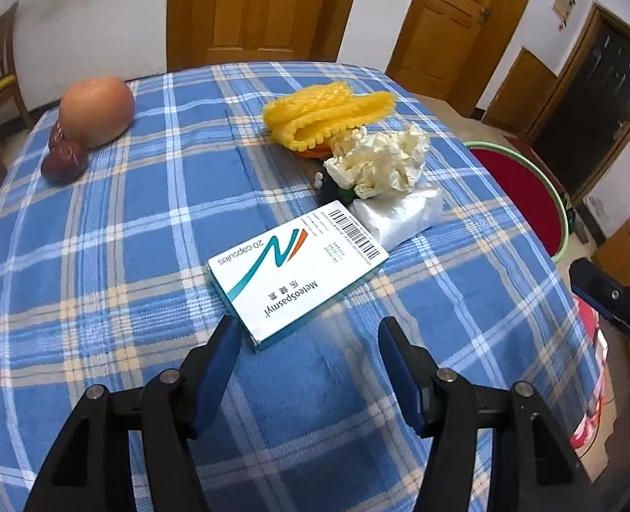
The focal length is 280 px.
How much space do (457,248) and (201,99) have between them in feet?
0.94

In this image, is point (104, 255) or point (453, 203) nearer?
point (104, 255)

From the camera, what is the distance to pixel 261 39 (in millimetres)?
1312

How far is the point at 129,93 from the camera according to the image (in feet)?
0.59

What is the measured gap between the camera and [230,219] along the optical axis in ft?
0.56

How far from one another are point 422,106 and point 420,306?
1.040 ft

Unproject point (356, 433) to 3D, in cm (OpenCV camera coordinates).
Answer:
(2.0, 8.8, 11.6)

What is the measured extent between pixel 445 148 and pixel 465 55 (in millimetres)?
2313

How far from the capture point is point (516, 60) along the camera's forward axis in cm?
140.8

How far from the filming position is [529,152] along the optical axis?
2.03 metres

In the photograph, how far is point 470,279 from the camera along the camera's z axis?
0.18m

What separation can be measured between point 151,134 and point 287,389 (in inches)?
9.23

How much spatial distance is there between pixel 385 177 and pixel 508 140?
2765 millimetres

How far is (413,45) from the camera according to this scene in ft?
4.96

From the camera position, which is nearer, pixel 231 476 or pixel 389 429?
pixel 231 476

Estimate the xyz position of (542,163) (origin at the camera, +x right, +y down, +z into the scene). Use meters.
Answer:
(2.346, -0.929, 2.022)

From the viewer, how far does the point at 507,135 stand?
2087 millimetres

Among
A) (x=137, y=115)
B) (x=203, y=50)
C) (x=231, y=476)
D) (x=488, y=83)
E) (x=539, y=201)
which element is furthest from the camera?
(x=488, y=83)

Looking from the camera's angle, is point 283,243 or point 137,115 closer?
point 283,243

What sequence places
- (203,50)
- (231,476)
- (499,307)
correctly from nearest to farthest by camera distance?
(231,476), (499,307), (203,50)

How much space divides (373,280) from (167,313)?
0.399ft

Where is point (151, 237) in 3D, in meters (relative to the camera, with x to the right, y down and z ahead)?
(-0.102, -0.011, 0.152)

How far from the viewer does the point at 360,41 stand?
1.27 meters
